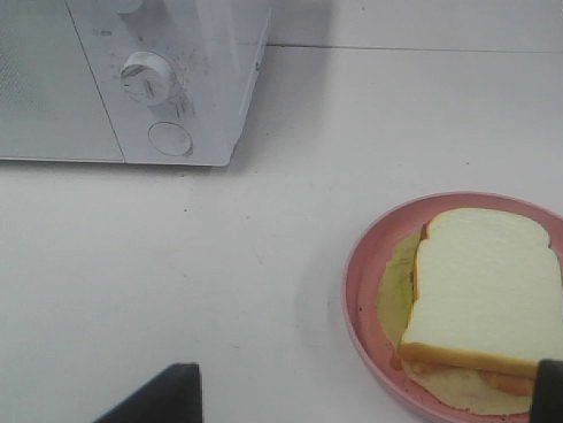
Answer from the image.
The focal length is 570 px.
Width across the round button at (169, 138), please. Roughly 35 mm.
Please compute the straight-line distance between the microwave at (110, 81) and the round button at (169, 138). Roughly 63 mm in a straight line.
